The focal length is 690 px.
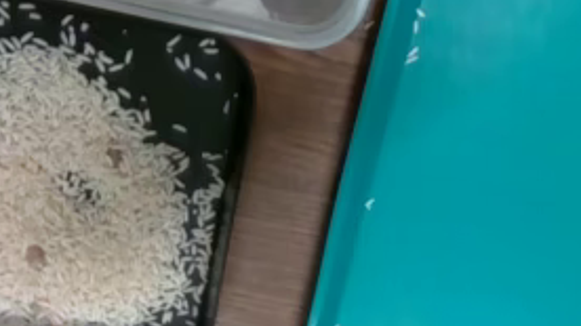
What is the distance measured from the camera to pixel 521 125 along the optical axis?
0.323 m

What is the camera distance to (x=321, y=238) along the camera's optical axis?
0.345 m

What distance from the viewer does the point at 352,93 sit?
12.74 inches

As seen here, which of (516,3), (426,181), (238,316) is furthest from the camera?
(238,316)

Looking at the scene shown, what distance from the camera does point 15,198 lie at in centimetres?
34.0

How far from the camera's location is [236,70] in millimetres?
321

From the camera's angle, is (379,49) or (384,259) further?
(384,259)

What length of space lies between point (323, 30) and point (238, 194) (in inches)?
5.50

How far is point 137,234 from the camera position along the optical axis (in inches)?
13.49

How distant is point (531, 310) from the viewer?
351mm

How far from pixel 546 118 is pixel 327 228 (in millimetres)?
121

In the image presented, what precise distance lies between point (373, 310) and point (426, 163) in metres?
0.083

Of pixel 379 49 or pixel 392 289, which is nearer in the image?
pixel 379 49

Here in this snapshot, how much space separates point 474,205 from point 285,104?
10.6 cm

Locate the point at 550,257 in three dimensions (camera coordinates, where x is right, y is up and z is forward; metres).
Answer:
(0.135, -0.050, 0.342)

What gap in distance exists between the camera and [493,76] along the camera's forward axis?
0.316m

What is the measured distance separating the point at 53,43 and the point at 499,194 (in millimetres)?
218

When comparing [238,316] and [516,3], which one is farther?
[238,316]

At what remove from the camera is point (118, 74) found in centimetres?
32.4

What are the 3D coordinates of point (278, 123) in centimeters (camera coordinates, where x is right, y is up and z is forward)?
(-0.4, 1.9, 32.9)

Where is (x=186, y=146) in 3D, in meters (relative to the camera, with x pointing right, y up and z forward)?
(-0.046, 0.008, 0.331)

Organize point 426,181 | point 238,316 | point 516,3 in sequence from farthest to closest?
point 238,316 → point 426,181 → point 516,3

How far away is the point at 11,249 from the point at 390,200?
0.177 metres
